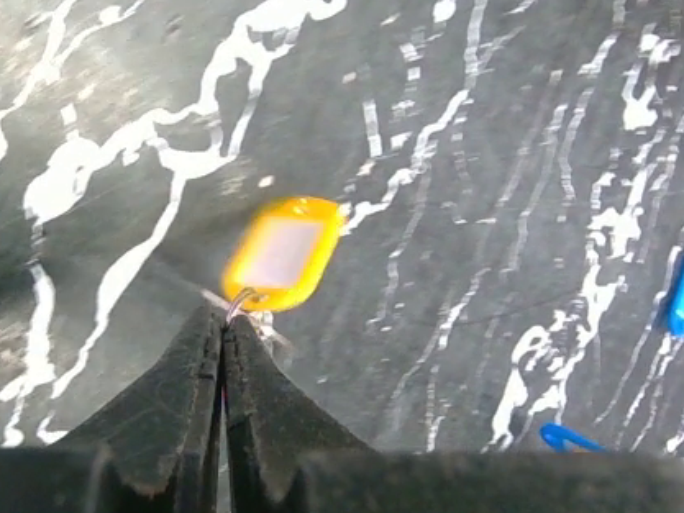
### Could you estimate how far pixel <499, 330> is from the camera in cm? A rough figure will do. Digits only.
29

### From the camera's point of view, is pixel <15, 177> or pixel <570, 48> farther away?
pixel <570, 48>

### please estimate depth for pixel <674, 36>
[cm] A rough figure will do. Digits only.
33

